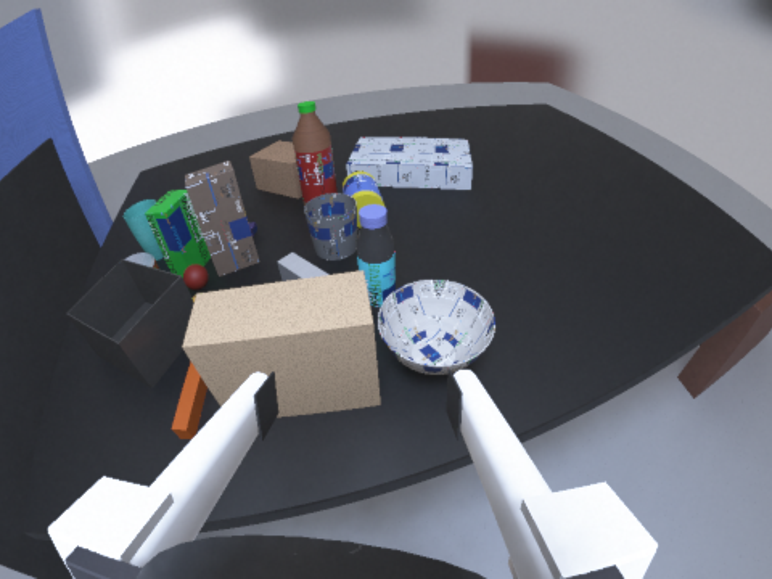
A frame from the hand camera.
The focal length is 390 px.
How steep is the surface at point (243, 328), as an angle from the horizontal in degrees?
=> 0
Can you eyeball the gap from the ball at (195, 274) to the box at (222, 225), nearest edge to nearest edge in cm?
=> 1.4
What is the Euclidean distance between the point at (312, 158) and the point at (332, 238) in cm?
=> 17.0
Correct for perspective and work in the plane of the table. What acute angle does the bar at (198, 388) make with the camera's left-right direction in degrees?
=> 86
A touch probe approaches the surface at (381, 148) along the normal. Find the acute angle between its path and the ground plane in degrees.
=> 90
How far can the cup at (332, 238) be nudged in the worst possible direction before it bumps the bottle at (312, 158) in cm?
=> 8.2
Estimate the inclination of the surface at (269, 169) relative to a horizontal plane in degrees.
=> 90
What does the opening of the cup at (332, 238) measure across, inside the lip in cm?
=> 7.5
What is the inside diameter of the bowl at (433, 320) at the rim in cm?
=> 12.0
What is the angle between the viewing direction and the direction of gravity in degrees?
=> 47
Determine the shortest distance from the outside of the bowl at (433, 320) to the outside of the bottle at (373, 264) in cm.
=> 2.7
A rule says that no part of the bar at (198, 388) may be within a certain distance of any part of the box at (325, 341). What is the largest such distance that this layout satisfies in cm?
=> 3.4
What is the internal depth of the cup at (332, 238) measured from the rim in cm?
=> 7.2
